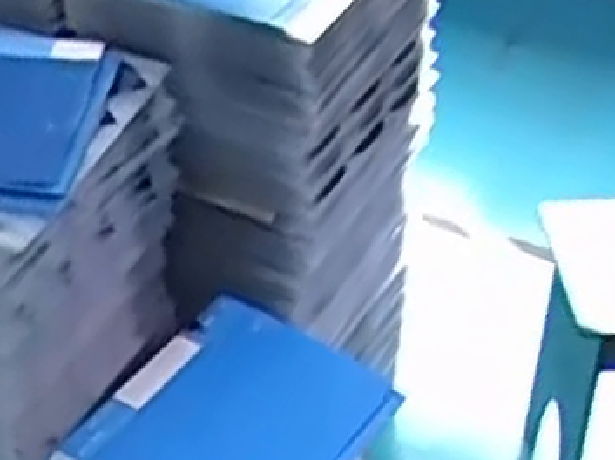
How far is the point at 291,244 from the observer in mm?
1511

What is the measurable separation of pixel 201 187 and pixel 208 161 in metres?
0.038

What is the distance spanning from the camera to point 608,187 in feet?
8.864

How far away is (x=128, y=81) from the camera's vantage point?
1345mm

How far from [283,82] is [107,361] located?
34.9 cm

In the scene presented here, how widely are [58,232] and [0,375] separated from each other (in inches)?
5.85

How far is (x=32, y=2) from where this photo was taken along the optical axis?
1.448 m

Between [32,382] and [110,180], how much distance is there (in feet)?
0.694

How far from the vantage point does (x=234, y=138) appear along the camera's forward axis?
4.553ft

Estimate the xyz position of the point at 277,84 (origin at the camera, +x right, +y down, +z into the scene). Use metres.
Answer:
(-0.029, -0.139, 1.331)

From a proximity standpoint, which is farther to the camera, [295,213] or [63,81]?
[295,213]

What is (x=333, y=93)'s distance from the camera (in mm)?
1380

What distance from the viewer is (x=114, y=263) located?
138.2cm

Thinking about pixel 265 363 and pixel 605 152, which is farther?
pixel 605 152

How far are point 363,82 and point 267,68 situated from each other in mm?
127

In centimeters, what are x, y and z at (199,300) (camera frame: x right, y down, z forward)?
(-12.2, 7.9, 154.0)

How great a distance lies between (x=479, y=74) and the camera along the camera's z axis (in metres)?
2.320

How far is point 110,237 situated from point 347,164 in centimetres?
29.8

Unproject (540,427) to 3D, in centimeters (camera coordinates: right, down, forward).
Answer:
(31.0, 26.2, 181.9)

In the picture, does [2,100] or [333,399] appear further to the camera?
[333,399]

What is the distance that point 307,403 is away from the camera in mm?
1432

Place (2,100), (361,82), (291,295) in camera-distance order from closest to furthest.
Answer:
(2,100) → (361,82) → (291,295)

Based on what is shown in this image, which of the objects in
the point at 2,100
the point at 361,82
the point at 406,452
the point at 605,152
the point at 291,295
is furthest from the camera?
the point at 605,152
